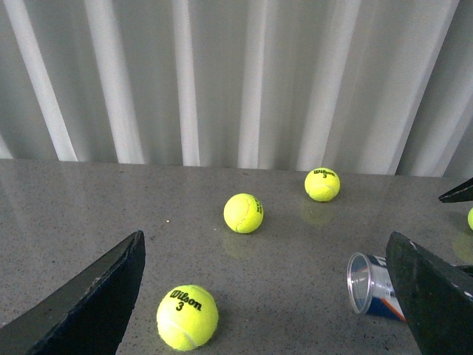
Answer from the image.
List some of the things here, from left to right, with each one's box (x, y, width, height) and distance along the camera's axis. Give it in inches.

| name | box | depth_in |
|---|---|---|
| yellow tennis ball | [157, 285, 62, 66] | 12.0 |
| yellow tennis ball | [224, 193, 40, 41] | 18.8 |
| yellow tennis ball | [304, 167, 36, 35] | 22.6 |

